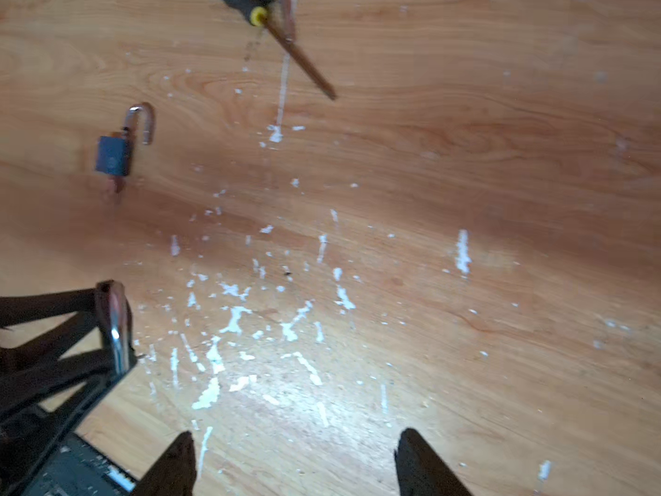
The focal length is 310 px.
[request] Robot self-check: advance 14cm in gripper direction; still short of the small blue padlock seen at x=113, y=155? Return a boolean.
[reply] True
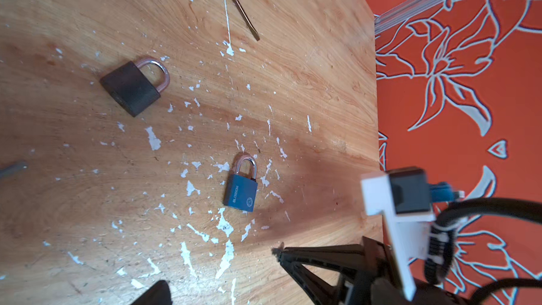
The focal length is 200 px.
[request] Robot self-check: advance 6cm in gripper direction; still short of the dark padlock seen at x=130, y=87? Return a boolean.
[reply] True
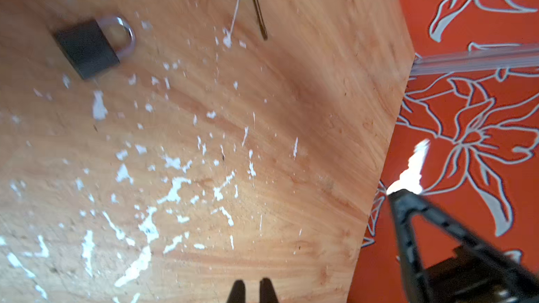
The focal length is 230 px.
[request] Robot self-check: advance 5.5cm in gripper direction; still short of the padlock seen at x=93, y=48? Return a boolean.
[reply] True
